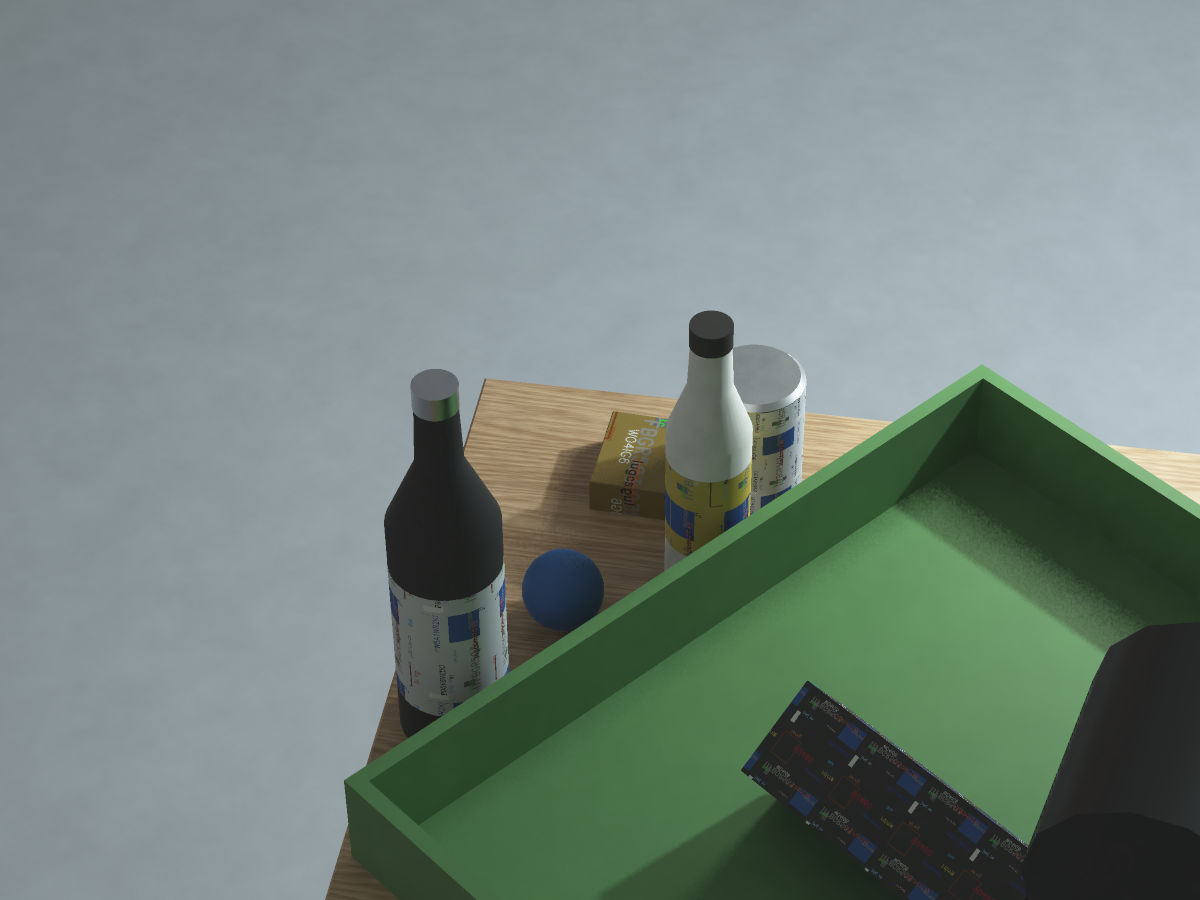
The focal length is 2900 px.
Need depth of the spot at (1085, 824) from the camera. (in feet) 3.9 feet
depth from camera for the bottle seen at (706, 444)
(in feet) 6.5 feet
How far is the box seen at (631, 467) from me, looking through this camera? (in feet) 7.0 feet
